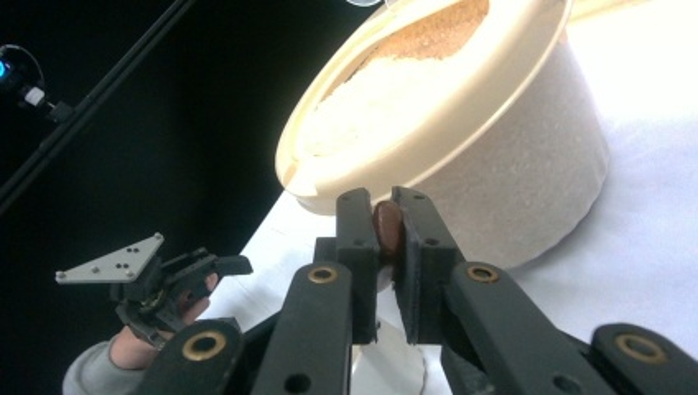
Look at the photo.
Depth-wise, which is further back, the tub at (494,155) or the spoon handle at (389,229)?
the tub
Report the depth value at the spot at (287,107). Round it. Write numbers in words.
fifty-one inches
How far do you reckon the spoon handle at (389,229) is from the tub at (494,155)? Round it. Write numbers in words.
four inches
